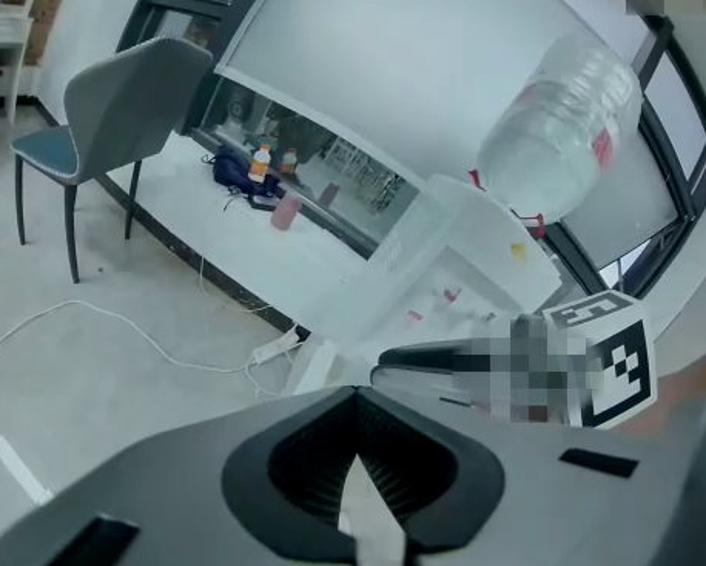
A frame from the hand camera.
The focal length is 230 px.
what depth is the dispenser located at (x=464, y=256) at
I need it in centimeters.
It's roughly 37.5 centimetres from the lens.
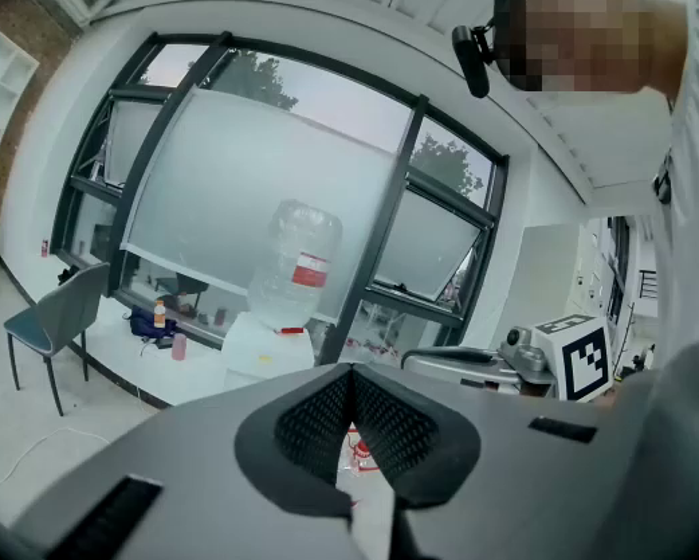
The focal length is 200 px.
what depth is the point at (x=369, y=438) at
I need it in centimeters.
It's roughly 9.3 centimetres from the lens.
